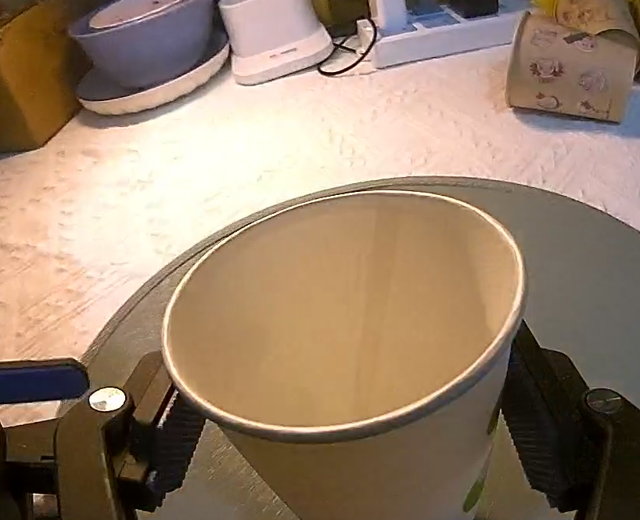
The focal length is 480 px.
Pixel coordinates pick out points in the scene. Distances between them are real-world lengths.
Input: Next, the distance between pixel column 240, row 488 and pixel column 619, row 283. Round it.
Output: 18 centimeters
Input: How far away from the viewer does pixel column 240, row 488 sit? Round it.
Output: 17 centimeters
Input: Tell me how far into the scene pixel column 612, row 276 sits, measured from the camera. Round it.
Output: 20 centimeters
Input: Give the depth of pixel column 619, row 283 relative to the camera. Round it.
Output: 19 centimeters
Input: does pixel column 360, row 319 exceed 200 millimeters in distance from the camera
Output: nope
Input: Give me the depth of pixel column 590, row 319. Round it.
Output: 18 centimeters
